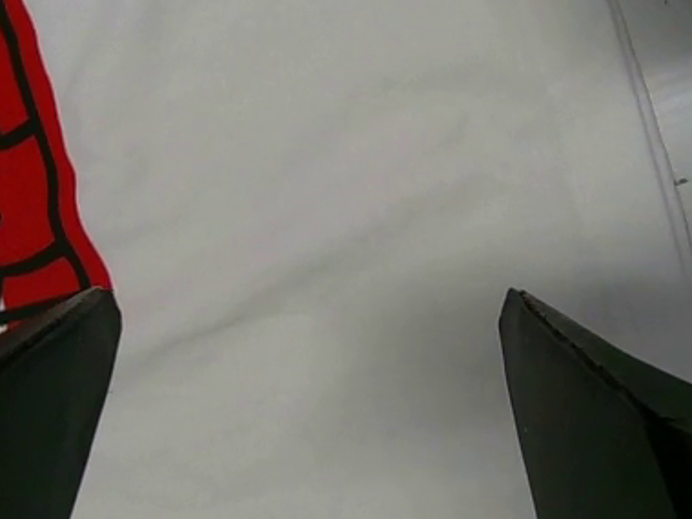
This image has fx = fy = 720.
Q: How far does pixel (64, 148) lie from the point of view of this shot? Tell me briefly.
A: 304mm or so.
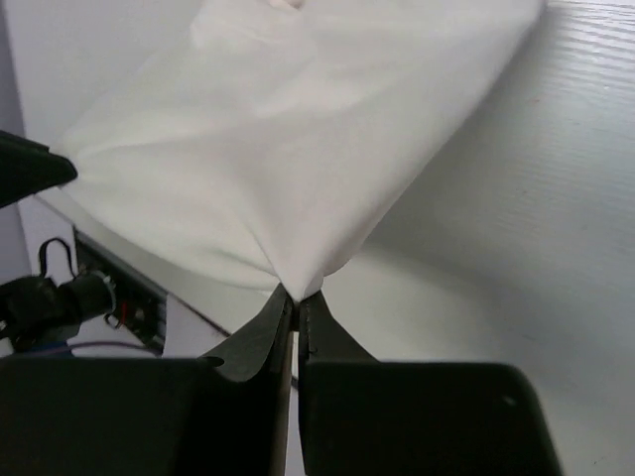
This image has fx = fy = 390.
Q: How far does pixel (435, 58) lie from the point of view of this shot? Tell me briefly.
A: 213mm or so.
